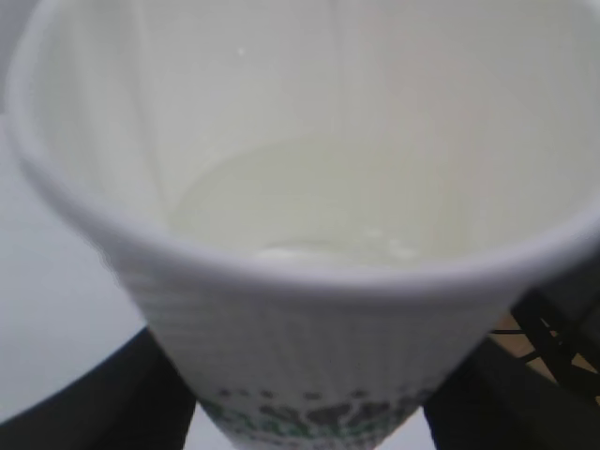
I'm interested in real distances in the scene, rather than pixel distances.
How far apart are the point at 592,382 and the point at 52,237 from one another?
0.476m

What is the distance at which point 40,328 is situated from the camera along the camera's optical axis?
37.3 cm

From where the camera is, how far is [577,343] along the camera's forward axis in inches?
13.26

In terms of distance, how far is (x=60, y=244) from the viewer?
448 millimetres

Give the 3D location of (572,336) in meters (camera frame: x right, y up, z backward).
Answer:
(0.199, -0.093, -0.341)

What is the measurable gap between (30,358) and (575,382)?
40.5 cm

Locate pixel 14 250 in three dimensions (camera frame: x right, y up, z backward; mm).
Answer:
(-272, -39, -444)

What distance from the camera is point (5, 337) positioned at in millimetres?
367

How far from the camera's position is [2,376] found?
341mm

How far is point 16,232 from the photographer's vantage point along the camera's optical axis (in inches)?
18.28

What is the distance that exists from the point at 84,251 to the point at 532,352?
15.77 inches

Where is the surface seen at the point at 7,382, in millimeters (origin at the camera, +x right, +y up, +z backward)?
(-212, -126, -337)

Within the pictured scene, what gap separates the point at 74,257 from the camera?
43.4cm

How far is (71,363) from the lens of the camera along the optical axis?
348 millimetres

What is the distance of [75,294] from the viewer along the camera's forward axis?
39.9 centimetres

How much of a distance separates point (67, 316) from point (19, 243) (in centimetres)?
12.0
